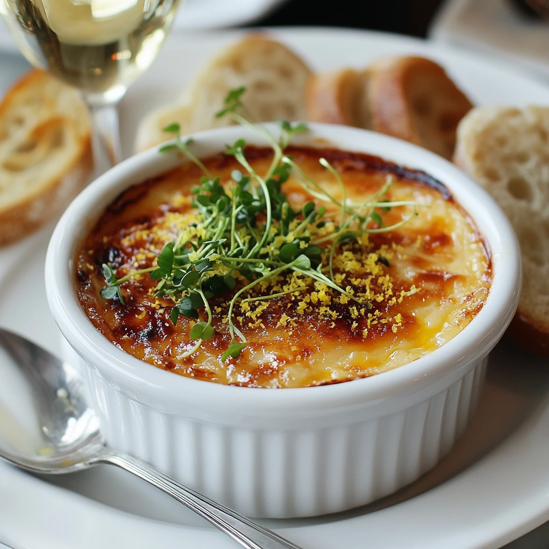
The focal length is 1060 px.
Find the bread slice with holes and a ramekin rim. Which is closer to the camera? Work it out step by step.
Bread slice with holes: pixel (229, 73), depth: about 38.6 cm
Ramekin rim: pixel (285, 397), depth: about 22.8 cm
Comparison: 22.8 < 38.6
Answer: ramekin rim
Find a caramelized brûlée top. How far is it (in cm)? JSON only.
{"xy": [312, 315], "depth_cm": 25.4}
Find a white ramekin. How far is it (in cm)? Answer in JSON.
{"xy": [289, 420], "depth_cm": 22.9}
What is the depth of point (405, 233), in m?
0.279
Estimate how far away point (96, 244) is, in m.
0.275
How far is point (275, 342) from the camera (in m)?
0.249
